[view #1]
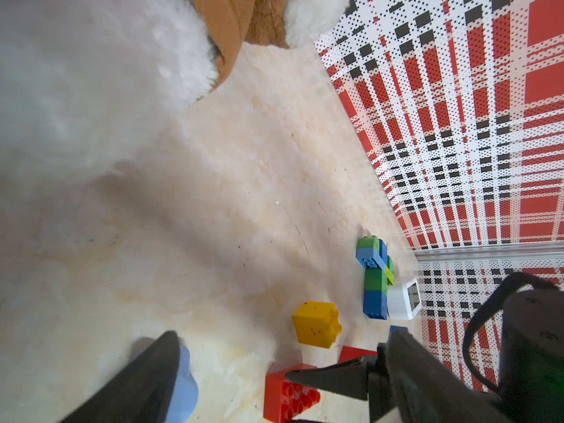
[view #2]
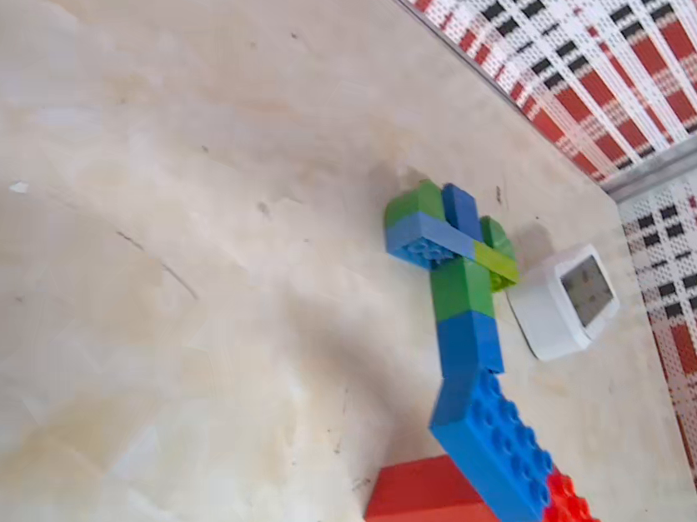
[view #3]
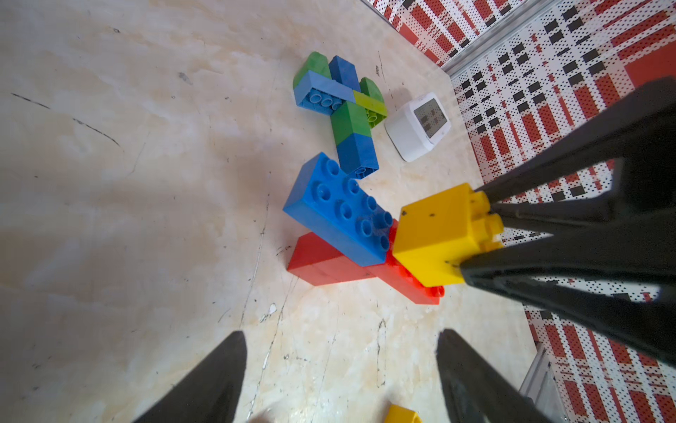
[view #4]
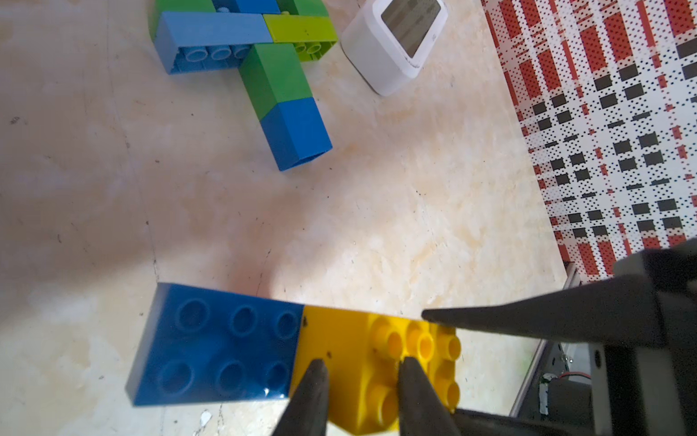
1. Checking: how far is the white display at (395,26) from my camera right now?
27.5cm
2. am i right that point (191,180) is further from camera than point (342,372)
yes
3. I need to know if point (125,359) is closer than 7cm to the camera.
no
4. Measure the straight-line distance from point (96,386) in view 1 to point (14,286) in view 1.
6.3cm
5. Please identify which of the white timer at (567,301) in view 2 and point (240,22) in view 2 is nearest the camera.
point (240,22) in view 2
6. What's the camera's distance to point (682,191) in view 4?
46.2cm
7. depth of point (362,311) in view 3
24.4cm
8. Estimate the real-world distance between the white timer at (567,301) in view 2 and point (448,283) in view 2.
13.2cm
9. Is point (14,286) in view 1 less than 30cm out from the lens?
yes
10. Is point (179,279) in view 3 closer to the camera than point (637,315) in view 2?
yes
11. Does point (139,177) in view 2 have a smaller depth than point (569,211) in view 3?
no
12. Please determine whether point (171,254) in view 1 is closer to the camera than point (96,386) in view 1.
no
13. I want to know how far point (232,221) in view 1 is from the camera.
22.1cm
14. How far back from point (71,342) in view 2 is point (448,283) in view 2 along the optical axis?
18.6cm
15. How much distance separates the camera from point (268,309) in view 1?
24.0cm
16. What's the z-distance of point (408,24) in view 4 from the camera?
28.7cm
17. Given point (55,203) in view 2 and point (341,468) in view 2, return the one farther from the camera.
point (341,468) in view 2
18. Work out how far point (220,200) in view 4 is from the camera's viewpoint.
20.4cm
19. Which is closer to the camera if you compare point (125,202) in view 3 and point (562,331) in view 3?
point (125,202) in view 3
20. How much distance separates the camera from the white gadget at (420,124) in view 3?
35.0cm
